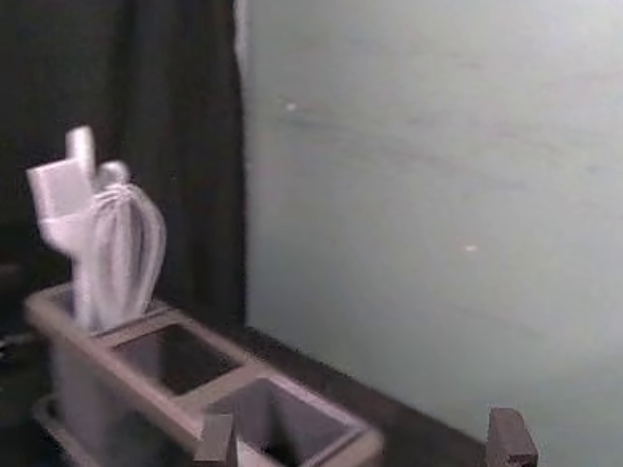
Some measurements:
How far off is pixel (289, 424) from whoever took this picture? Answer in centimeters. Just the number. 32.0
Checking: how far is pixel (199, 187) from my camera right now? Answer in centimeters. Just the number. 101.9
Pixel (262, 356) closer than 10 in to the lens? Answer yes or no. no
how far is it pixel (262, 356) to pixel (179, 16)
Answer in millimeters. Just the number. 549
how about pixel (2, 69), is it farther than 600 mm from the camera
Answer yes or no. yes
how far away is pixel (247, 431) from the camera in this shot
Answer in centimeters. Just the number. 32.6
